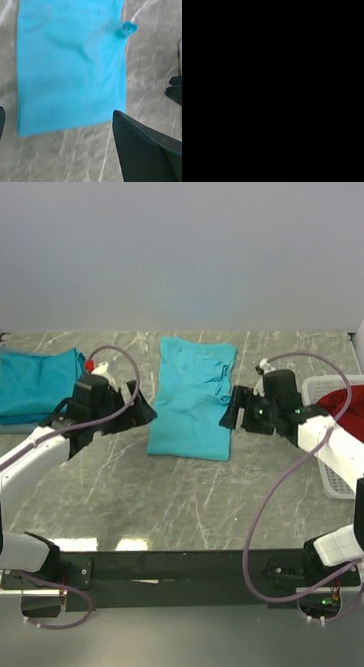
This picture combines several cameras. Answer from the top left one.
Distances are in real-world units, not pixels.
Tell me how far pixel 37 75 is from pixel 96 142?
176 millimetres

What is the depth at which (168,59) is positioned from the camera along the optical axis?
0.509 metres

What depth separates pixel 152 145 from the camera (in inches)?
3.36

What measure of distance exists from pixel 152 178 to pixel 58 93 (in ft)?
0.728

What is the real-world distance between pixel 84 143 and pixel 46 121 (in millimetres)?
102

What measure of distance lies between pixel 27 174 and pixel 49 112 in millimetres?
104

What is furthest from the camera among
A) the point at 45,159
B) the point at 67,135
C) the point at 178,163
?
the point at 67,135

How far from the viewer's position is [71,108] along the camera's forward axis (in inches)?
11.99

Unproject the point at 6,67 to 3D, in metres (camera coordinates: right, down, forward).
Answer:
(-0.121, -0.033, 0.254)

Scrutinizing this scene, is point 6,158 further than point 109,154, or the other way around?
point 109,154

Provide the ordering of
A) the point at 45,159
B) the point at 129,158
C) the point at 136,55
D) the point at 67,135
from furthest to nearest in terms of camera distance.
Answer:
the point at 136,55 > the point at 67,135 > the point at 45,159 > the point at 129,158

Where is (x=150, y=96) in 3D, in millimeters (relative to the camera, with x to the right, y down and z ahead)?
(141, 12, 468)

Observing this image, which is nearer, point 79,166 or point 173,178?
point 173,178

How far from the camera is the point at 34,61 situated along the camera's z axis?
0.911 ft

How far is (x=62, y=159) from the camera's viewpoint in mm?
319

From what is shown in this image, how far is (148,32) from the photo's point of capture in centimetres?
45.5

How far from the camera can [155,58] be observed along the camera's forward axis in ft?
1.560

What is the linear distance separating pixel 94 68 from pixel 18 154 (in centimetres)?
19.0

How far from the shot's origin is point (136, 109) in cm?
43.6

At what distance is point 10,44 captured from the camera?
10.14 inches

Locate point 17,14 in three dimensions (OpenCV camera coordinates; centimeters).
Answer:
(-10.8, -11.2, 26.2)

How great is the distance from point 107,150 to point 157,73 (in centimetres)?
23.0

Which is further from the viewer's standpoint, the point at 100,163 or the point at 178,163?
the point at 100,163
